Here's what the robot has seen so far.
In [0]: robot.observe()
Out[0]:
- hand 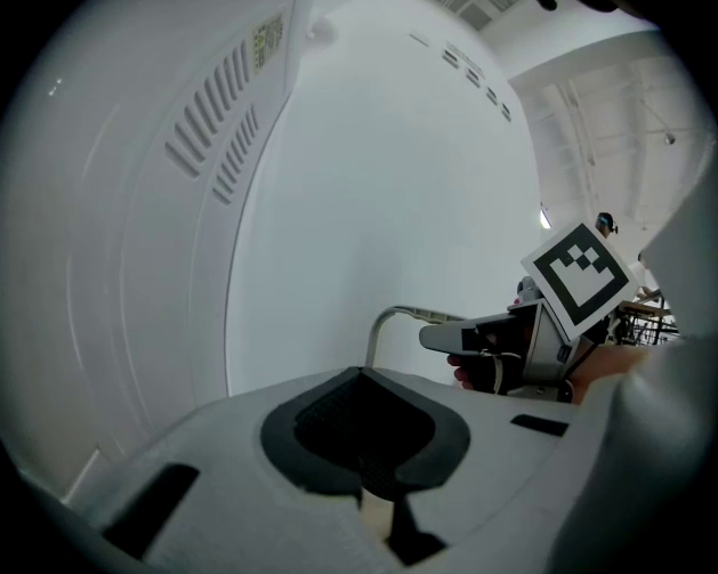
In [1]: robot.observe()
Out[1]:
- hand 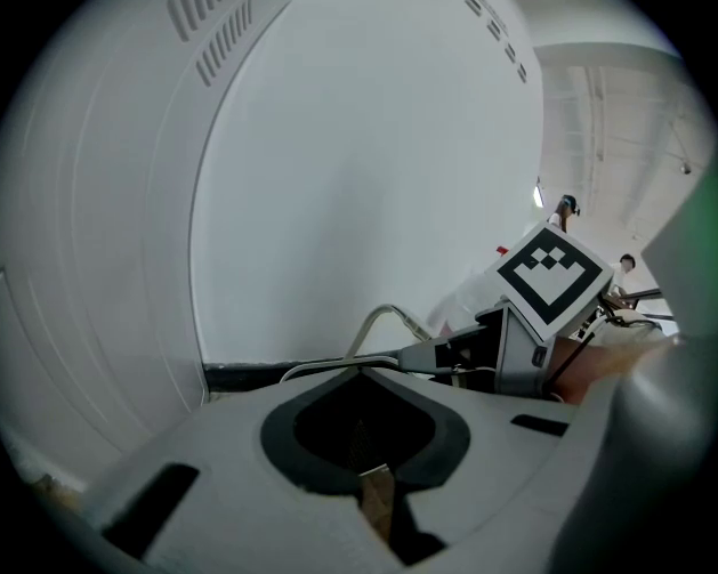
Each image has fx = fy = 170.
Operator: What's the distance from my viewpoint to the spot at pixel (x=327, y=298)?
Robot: about 35 centimeters
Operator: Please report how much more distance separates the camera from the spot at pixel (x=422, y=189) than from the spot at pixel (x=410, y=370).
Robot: about 18 centimeters
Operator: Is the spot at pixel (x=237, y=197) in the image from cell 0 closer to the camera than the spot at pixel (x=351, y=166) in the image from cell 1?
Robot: yes
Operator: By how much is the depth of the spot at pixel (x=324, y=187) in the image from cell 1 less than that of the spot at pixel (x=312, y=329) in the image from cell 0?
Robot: 4 centimeters
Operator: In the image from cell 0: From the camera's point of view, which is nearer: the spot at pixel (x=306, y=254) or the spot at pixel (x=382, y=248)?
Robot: the spot at pixel (x=306, y=254)
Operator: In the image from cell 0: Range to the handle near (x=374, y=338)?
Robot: about 35 centimeters
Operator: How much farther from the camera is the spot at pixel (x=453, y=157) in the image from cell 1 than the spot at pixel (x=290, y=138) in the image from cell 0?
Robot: 10 centimeters
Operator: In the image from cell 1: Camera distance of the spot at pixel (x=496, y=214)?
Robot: about 51 centimeters
